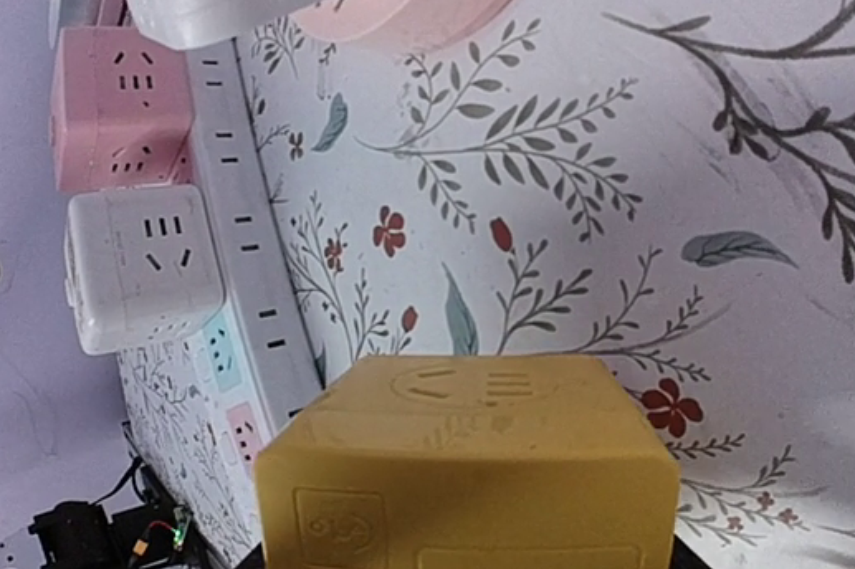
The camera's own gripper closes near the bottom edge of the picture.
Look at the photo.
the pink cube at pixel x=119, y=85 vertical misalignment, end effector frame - 0.07 m up
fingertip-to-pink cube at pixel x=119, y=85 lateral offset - 0.15 m left
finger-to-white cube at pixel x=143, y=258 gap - 0.17 m
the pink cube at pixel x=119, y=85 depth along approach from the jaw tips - 0.16 m
